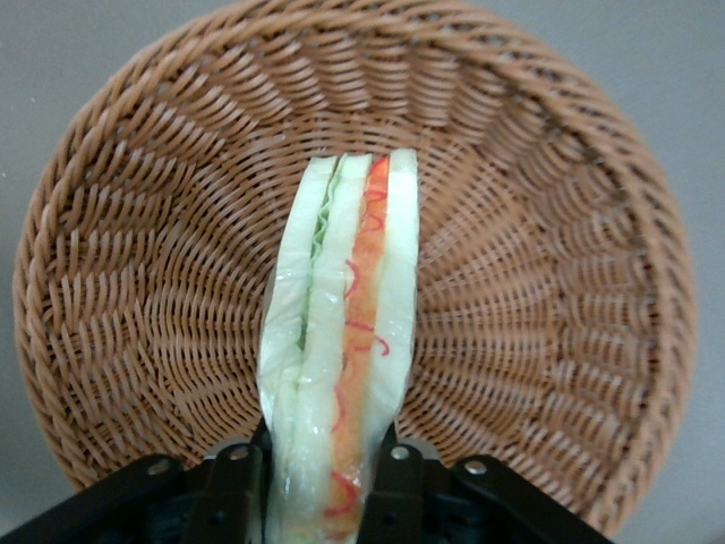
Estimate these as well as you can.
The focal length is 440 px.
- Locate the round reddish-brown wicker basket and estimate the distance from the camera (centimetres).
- <136, 285>, 23.0 centimeters
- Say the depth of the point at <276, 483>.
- ~12.3 centimeters
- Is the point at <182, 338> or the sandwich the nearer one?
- the sandwich
